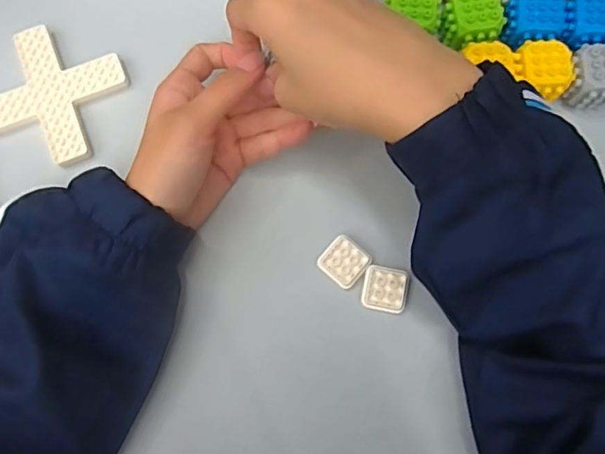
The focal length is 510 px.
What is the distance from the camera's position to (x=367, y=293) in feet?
1.075

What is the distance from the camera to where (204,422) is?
12.57 inches

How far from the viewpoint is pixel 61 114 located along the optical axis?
1.159 feet

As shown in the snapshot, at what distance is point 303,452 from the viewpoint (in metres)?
0.320

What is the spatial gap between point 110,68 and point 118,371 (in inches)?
8.15

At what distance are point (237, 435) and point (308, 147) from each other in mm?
192

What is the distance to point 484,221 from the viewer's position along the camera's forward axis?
8.85 inches

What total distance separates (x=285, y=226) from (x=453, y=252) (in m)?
0.136

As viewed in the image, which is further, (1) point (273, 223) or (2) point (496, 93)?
(1) point (273, 223)

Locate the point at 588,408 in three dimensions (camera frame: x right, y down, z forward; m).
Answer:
(0.135, 0.086, 0.242)

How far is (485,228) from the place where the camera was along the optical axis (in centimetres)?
22.5

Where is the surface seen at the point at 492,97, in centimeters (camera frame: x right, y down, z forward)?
(7.9, -5.4, 21.4)

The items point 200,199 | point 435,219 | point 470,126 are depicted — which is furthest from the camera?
point 200,199

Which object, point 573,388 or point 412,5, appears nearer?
point 573,388

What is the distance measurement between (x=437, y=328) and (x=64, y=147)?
10.85 inches

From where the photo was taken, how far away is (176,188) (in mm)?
290

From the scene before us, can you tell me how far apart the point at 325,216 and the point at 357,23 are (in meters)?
0.142

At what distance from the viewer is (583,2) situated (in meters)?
0.336

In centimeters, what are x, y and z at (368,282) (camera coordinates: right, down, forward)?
(4.2, 3.6, 32.9)

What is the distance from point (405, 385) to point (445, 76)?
0.195 metres

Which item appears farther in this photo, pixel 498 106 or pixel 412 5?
pixel 412 5

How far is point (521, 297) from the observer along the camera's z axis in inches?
9.44

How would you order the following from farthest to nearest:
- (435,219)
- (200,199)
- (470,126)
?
(200,199), (435,219), (470,126)
